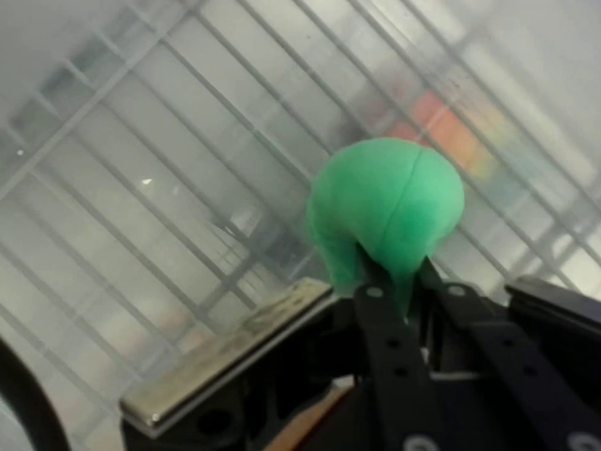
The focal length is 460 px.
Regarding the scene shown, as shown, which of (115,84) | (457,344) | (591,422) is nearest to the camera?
(591,422)

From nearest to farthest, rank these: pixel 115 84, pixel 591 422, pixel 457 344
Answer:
pixel 591 422, pixel 457 344, pixel 115 84

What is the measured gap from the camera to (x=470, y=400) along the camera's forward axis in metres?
0.09

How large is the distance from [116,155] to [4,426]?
0.453 ft

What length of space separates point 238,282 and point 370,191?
0.10 meters

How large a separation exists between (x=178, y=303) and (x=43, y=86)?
0.12 m

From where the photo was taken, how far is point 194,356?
0.330ft

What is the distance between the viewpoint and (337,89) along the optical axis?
22.8cm

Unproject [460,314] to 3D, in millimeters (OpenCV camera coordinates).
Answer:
(40, 22, 114)

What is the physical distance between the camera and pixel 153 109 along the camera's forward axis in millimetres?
222

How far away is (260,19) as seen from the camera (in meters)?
0.22

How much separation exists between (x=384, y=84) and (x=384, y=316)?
0.15m

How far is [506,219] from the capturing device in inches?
9.24

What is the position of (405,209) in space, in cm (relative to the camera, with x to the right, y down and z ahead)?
(3.3, -0.5, 14.4)

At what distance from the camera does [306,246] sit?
0.752ft

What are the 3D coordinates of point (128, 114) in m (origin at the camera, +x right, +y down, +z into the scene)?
(-0.082, -0.053, 0.222)

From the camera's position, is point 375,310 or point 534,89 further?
point 534,89

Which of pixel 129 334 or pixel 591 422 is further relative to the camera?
pixel 129 334

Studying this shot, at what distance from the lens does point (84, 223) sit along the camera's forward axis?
0.22 m

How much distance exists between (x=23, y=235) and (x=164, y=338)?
0.267ft

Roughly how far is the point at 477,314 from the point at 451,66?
0.519 feet

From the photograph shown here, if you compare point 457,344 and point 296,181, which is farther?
point 296,181

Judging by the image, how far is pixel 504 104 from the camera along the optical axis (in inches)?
9.13
